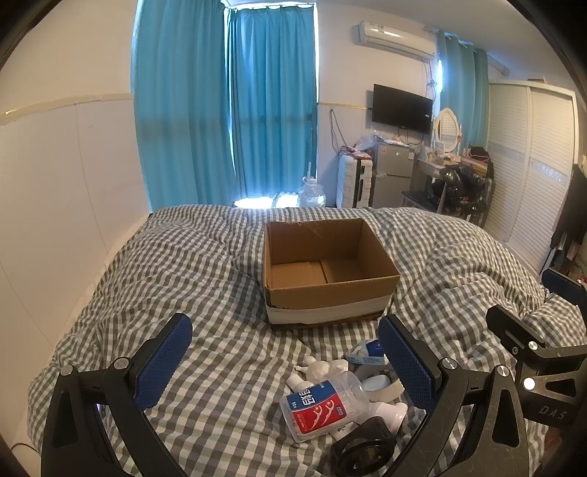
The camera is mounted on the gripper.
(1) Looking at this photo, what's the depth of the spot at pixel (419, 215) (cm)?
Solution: 59.9 centimeters
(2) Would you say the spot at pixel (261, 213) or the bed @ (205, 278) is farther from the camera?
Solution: The spot at pixel (261, 213)
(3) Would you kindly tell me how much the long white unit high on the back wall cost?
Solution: The photo can't show its price.
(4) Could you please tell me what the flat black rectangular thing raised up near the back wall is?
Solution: A screen, such as a TV
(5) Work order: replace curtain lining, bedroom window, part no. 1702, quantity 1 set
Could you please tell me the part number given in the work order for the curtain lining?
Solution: The part number given for the curtain lining is 1702.
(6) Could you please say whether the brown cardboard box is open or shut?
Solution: The cardboard box is open at the top.
